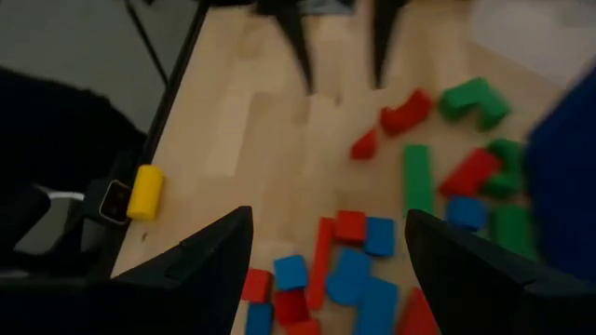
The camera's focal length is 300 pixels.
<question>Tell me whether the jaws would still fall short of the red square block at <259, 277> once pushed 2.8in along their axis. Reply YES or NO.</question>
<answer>YES</answer>
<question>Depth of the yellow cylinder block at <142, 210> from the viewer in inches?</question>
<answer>Maybe 13.6in.</answer>
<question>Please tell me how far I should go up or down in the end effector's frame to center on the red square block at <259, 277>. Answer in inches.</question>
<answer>The gripper should go 5.9in down.</answer>
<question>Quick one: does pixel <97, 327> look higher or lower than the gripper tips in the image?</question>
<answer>In the image, pixel <97, 327> appears lower than the gripper tips.</answer>
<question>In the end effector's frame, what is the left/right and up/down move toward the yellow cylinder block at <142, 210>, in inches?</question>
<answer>Move 7.6in to the left and 4.4in down.</answer>
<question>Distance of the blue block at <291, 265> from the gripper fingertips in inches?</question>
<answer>Distance is 8.2in.</answer>
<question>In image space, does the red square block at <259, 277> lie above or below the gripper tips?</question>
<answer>The red square block at <259, 277> appears below the gripper tips in the picture.</answer>
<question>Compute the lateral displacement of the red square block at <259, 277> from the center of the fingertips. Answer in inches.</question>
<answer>2.0in to the left, roughly.</answer>
